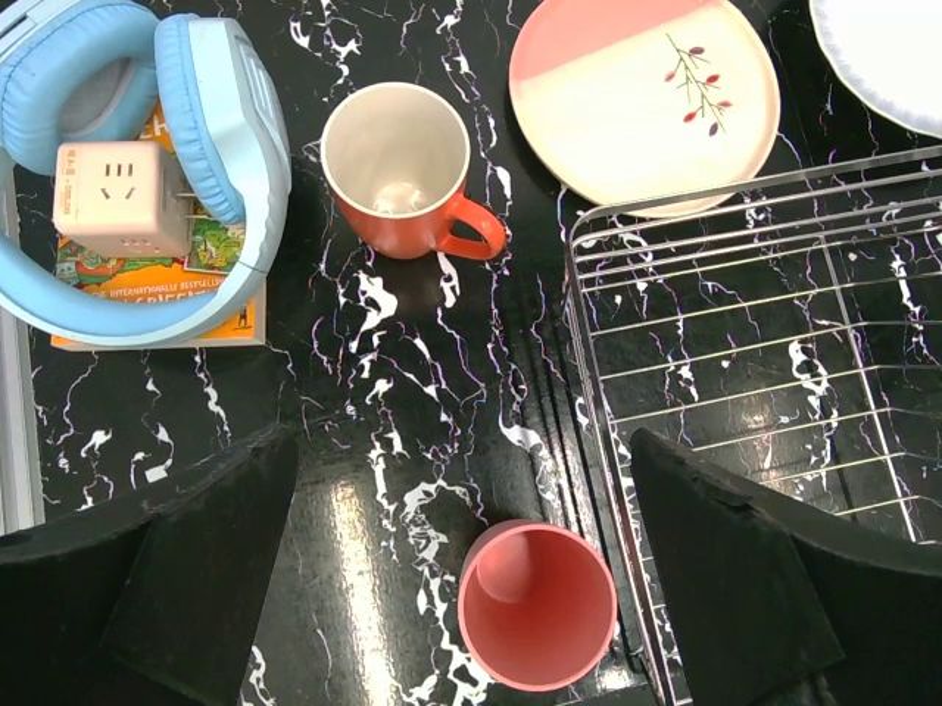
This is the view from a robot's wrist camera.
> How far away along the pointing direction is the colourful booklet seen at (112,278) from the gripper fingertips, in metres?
Around 0.197 metres forward.
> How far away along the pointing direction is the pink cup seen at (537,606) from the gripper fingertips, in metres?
Around 0.028 metres forward.
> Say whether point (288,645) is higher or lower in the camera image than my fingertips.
In the camera image, point (288,645) appears lower than the fingertips.
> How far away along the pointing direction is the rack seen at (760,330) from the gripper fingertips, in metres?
Around 0.207 metres forward.
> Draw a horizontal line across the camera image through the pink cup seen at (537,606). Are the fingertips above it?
Yes.
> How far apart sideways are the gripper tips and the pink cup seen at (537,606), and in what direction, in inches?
1.6 inches to the right, roughly.
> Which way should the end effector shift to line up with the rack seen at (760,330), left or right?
Going by the photo, right.
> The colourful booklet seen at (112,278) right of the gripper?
no
